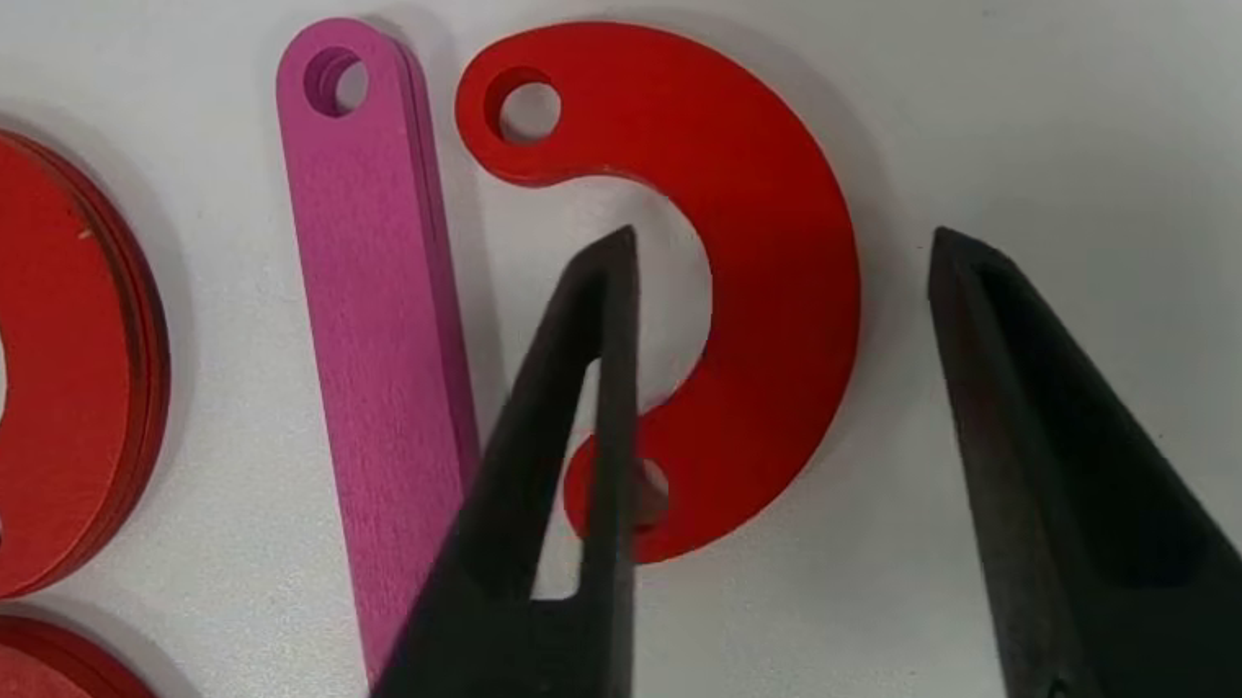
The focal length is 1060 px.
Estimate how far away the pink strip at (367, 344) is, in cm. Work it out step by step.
Actual size: about 1.9 cm
Edges: (316, 352), (461, 331)
Apparent size = sqrt((461 - 316)^2 + (352 - 331)^2) = 147 px
Distance from the camera = focal length * actual size / apparent size = 1060 * 1.9 / 147 = 13.7 cm
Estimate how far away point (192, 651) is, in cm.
14.9
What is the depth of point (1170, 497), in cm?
7.9
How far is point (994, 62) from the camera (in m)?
0.128
